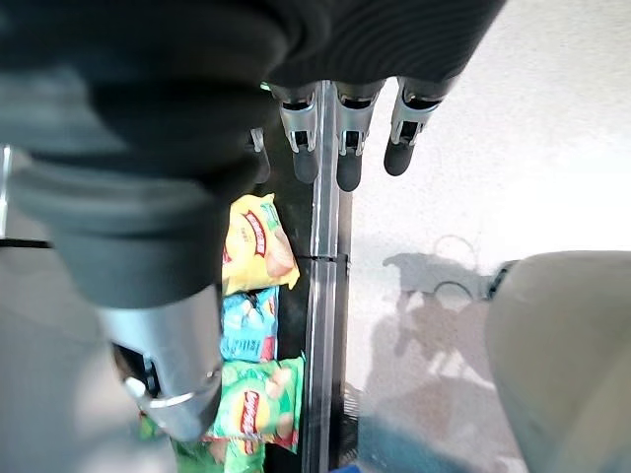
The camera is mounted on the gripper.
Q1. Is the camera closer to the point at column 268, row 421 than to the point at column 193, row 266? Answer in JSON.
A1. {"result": false}

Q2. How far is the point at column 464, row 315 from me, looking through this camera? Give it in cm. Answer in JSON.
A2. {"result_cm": 62.6}

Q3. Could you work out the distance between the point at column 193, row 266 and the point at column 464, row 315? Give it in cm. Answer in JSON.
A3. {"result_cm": 67.6}

